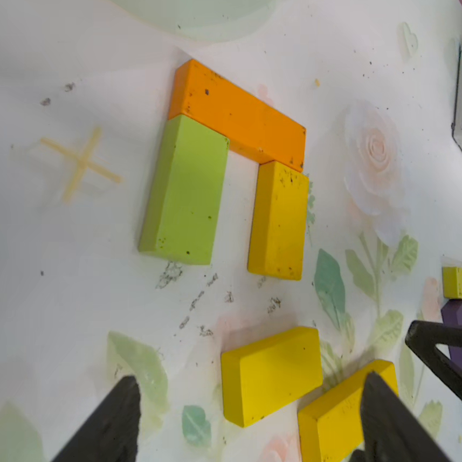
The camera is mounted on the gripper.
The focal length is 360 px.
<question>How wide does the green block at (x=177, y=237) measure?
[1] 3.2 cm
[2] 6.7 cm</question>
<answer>1</answer>
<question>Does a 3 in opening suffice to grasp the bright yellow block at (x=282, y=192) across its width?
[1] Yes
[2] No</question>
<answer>1</answer>
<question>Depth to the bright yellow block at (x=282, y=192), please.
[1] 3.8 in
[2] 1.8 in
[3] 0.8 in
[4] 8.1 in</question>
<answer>4</answer>
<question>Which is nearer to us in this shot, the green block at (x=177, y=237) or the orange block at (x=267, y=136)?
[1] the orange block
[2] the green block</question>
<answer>2</answer>
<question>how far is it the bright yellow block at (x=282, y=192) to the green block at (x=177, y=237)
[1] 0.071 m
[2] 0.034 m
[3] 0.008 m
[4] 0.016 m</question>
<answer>1</answer>
